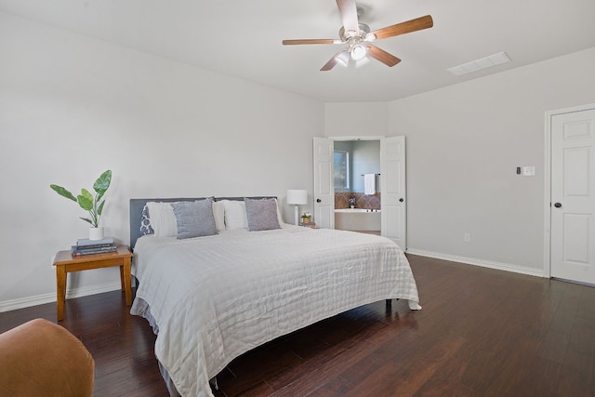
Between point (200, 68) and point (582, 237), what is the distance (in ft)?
17.3

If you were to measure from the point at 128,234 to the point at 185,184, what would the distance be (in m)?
0.89

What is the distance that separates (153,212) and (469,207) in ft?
14.6

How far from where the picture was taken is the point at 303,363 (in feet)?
6.18

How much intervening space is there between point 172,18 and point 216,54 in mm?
767

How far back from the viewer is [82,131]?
3.04 metres

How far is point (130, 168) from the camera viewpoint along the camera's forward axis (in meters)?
3.33

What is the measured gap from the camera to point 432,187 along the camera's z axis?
4828mm

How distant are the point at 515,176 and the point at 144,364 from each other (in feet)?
15.6

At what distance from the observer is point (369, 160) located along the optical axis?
8.06 meters

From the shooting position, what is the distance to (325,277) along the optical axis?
2.13 metres

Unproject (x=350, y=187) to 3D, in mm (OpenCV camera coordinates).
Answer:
(1547, -329, 8375)

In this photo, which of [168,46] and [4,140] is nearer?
[4,140]

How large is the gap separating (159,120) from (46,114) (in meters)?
1.06

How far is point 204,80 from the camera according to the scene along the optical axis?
12.7 feet

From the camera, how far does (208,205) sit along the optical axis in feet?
10.8

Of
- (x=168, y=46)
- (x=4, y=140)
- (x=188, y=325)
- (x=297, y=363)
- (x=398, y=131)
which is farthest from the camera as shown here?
(x=398, y=131)

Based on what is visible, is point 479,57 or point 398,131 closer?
point 479,57

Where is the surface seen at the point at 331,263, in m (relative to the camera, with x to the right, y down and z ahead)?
(0.26, 0.50, 2.17)

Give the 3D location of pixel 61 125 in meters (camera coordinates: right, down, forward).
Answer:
(-2.44, -0.75, 2.94)

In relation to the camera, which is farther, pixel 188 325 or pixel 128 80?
pixel 128 80

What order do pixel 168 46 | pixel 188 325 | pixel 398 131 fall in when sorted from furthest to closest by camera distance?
pixel 398 131 > pixel 168 46 > pixel 188 325

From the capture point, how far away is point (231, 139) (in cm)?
415
